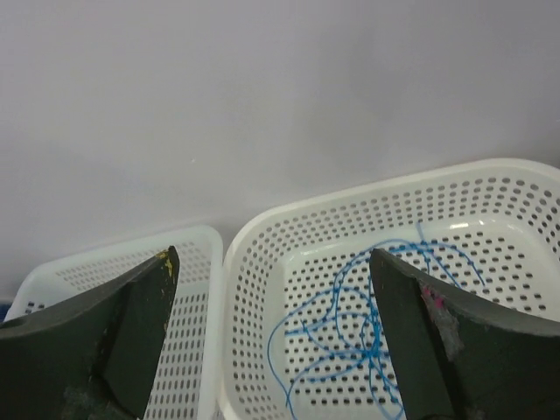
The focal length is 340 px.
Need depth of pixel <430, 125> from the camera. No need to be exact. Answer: ~30 centimeters
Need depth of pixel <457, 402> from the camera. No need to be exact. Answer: ~8 centimeters
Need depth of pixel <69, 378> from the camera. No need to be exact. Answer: ~7 centimeters
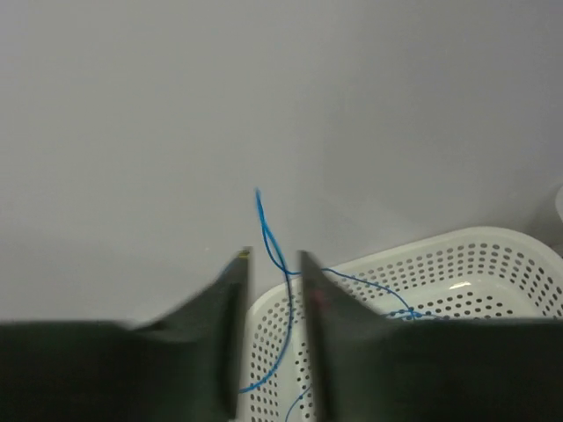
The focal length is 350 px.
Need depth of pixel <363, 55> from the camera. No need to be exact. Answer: ~24 centimeters
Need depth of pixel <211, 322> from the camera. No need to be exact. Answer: ~8 centimeters
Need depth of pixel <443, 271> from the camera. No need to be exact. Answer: ~42 centimeters
